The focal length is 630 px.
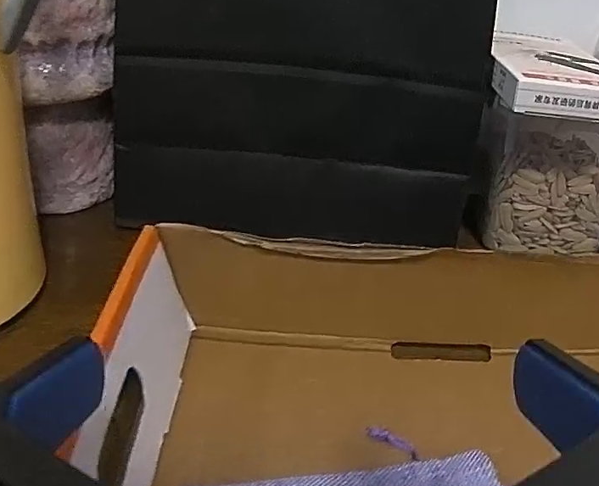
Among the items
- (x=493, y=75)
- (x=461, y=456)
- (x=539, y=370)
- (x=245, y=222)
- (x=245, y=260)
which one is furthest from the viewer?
(x=245, y=222)

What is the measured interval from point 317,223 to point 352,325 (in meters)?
0.121

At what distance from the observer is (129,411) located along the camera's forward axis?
9.94 inches

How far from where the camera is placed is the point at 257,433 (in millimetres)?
297

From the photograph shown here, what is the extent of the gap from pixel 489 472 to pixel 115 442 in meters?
0.161

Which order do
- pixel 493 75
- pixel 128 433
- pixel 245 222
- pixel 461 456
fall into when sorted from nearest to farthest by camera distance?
pixel 128 433 → pixel 461 456 → pixel 493 75 → pixel 245 222

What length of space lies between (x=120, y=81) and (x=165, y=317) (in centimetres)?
18.7

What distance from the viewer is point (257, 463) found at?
281 millimetres

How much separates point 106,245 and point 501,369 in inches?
10.97

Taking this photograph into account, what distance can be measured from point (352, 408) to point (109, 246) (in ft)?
0.718

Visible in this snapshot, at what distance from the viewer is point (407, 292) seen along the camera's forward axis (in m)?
0.336

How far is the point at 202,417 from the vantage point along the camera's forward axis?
0.302 meters

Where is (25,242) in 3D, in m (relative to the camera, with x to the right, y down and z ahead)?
(-0.165, 0.002, 0.355)

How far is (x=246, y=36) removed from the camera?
39.8 cm

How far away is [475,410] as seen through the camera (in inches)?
12.48

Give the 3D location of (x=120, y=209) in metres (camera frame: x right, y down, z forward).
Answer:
(-0.132, -0.024, 0.455)

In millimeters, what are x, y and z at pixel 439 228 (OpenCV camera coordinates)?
(100, -10, 444)

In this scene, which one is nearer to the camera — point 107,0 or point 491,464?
point 491,464

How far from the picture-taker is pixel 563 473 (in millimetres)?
72

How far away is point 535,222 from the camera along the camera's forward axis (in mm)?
441

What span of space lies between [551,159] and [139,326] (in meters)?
0.300

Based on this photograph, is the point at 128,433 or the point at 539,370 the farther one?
the point at 128,433
